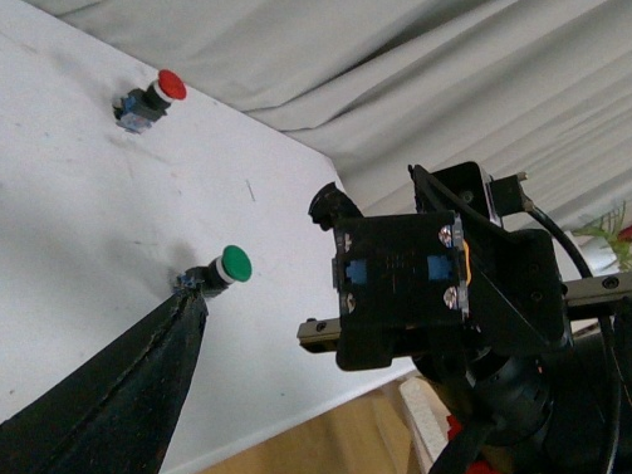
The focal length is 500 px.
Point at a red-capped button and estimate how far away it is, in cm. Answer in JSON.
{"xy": [151, 101], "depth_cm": 53.5}
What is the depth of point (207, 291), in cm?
48.1
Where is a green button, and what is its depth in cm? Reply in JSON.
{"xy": [220, 269], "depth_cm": 47.0}
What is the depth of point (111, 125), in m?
0.530
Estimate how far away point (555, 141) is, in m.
1.270
